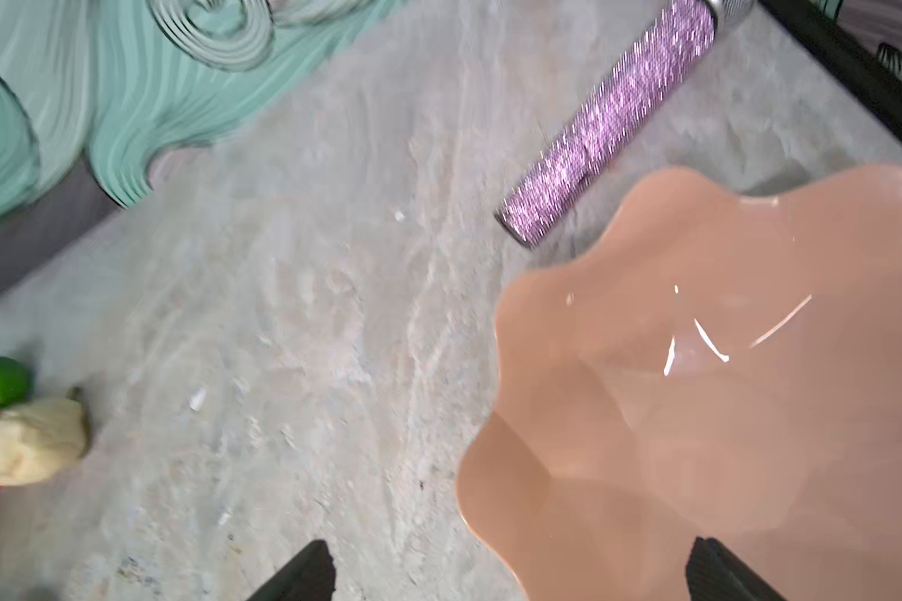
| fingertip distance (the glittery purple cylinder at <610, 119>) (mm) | 256 |
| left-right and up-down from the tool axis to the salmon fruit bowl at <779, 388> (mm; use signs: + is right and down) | (+152, +33) |
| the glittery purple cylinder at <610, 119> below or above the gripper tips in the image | above |
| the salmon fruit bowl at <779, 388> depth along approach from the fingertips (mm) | 118 |
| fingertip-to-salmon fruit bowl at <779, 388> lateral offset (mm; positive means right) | +152 |
